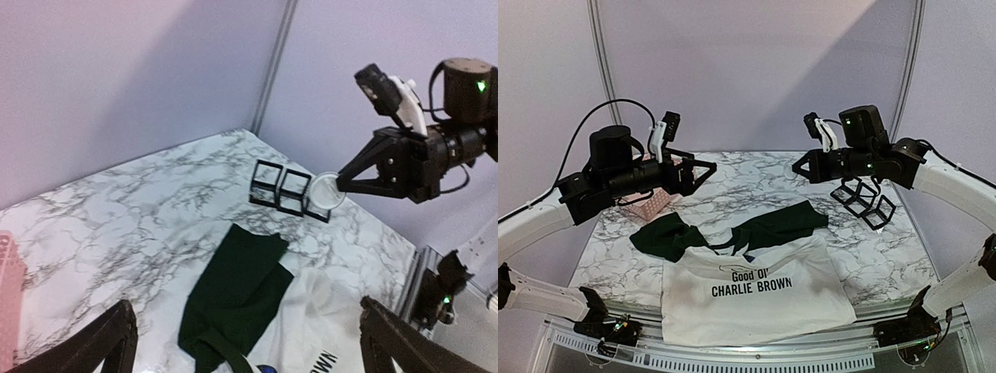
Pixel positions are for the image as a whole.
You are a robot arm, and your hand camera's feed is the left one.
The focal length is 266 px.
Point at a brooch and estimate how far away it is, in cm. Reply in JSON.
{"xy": [325, 191], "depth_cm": 27.2}
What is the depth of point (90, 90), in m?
0.454
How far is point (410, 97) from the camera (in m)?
0.219
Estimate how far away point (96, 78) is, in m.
0.452
